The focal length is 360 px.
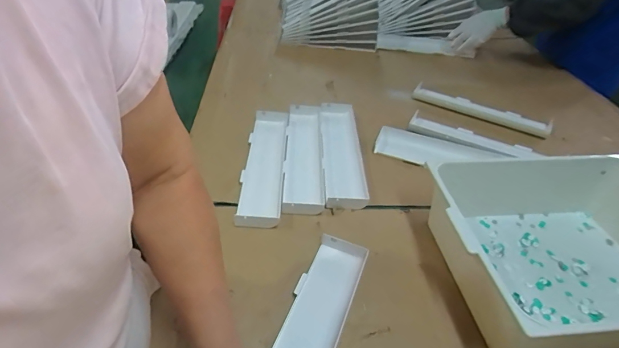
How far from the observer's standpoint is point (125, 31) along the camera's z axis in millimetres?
227

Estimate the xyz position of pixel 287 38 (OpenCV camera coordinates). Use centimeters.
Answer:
(-7.7, -46.3, 122.5)

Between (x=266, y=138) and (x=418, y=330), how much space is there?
1.595ft

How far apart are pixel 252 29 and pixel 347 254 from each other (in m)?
0.976

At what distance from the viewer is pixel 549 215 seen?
667 millimetres

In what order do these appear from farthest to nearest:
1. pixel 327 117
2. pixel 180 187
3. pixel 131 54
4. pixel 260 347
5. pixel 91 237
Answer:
pixel 327 117 → pixel 260 347 → pixel 180 187 → pixel 131 54 → pixel 91 237

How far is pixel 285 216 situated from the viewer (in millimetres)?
637

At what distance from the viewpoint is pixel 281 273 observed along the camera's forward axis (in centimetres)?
56.4

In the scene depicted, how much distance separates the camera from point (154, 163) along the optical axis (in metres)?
0.323

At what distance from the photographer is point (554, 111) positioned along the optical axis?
101.8 cm

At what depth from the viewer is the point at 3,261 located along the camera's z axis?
0.160 m

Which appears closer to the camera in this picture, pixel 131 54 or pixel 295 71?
pixel 131 54

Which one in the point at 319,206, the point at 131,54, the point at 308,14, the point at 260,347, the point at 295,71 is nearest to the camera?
the point at 131,54

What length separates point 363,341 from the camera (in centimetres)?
48.1

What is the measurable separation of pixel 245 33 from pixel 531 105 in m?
0.921

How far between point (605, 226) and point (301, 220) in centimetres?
52.8

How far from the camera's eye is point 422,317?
51.0 centimetres

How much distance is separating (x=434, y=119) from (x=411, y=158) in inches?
5.82

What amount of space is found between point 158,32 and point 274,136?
55.4cm

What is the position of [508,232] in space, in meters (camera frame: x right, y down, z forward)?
(0.339, 0.098, 0.634)

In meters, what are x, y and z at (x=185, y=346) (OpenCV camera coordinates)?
(-0.152, 0.210, 0.453)

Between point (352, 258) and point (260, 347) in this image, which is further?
point (352, 258)

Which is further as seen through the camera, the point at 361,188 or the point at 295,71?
the point at 295,71
